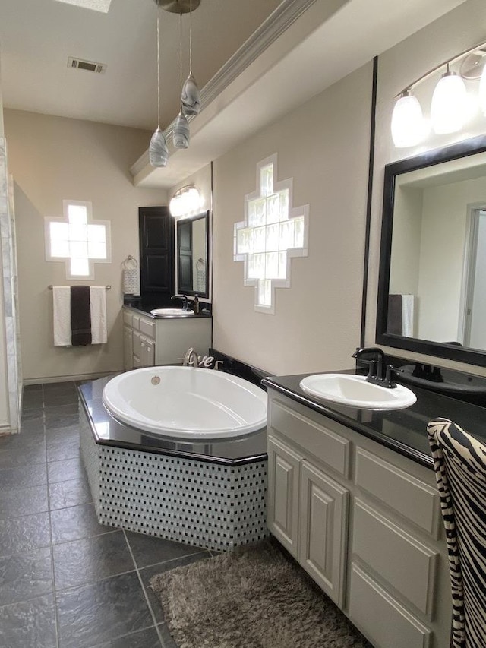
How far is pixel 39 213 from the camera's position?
4.48 metres

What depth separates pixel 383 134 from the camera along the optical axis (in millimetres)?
1925

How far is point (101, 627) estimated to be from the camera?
4.88 ft

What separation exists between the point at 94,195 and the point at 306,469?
165 inches

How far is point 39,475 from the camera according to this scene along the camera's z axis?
2600 millimetres

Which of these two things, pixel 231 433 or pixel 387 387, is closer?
pixel 387 387

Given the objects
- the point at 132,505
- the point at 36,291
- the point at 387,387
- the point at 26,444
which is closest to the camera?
the point at 387,387

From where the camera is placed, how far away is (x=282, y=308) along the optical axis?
2.76 metres

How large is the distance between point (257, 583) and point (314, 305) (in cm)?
143

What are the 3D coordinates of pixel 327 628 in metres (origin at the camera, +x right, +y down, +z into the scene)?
(0.30, 1.08, 1.48)

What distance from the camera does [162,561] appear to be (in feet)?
6.07

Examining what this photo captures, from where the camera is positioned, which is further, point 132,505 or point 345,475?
point 132,505

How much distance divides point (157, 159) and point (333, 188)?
1.13 m

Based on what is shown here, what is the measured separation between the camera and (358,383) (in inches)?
71.6

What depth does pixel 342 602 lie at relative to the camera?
1398mm

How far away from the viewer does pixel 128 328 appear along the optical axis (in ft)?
15.5

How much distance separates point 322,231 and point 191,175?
2358 millimetres

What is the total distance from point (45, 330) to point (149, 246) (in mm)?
1504

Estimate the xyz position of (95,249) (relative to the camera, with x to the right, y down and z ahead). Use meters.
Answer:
(-1.70, -0.85, 4.80)

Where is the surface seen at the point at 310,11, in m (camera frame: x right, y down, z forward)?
(0.27, -1.26, 1.69)

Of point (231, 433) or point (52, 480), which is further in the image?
point (52, 480)

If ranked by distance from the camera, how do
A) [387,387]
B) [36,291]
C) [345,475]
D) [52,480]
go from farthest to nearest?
[36,291] > [52,480] > [387,387] > [345,475]

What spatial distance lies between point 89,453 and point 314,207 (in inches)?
77.4
